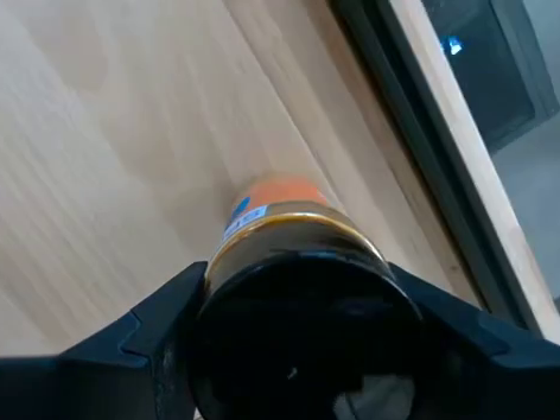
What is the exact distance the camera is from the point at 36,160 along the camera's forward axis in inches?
6.22

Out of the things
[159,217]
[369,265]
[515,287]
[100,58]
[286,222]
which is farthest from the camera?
[515,287]

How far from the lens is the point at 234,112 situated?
0.543ft

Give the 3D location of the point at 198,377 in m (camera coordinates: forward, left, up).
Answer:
(0.074, 0.016, -0.033)

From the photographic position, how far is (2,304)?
0.174m

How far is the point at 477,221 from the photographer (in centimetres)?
21.3

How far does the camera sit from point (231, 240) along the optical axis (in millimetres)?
98

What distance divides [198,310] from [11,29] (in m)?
0.141

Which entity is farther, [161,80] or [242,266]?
[161,80]

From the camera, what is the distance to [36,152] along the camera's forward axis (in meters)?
0.157

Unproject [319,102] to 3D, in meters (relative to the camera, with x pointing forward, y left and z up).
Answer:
(0.175, -0.018, 0.048)

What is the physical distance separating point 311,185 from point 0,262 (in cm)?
14.7

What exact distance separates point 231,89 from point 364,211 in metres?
0.088

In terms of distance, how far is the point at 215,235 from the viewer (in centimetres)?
17.9

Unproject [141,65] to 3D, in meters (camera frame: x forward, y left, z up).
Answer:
(0.154, 0.057, 0.059)

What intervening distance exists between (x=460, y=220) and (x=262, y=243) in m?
0.163

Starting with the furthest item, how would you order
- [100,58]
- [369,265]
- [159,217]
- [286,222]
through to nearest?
[159,217] > [100,58] > [286,222] > [369,265]

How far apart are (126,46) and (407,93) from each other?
12.5 centimetres

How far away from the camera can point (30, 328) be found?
180 mm

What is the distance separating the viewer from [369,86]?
0.180 meters

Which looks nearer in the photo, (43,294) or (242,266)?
(242,266)

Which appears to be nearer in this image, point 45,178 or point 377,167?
point 45,178

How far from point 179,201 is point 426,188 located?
0.411 feet
